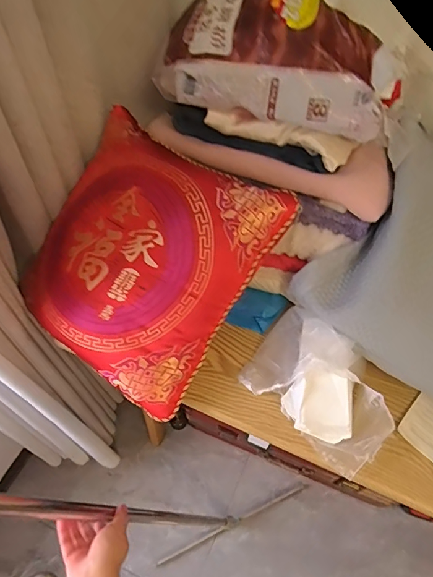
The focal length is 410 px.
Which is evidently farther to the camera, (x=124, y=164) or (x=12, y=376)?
(x=12, y=376)

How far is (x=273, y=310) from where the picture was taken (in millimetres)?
735

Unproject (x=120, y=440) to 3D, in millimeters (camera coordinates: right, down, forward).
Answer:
(-303, 480, 1286)

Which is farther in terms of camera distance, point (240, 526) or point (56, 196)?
point (240, 526)

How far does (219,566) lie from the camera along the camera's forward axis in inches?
44.02

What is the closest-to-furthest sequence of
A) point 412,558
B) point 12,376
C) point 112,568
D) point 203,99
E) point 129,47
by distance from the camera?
point 112,568
point 203,99
point 129,47
point 12,376
point 412,558

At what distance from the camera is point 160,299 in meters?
0.61

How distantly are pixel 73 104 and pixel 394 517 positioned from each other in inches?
50.65

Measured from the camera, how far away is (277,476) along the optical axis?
3.951 ft

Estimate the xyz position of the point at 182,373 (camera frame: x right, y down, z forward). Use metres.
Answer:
(-0.052, 0.130, 0.624)

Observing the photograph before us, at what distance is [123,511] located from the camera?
22.52 inches

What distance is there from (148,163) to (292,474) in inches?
39.55

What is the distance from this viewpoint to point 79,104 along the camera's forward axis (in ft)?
2.26

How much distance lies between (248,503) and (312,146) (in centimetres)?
100.9

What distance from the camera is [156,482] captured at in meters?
1.23

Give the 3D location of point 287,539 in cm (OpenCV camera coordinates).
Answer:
(20.4, 72.4, 115.1)

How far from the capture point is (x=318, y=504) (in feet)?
3.88

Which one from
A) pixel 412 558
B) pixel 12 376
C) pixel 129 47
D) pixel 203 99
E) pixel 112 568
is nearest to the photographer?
pixel 112 568

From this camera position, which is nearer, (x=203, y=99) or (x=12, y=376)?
(x=203, y=99)

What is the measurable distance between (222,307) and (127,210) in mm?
205

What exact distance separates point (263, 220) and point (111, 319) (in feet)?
0.89

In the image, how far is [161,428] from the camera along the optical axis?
1.30 metres

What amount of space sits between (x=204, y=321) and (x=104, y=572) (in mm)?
334
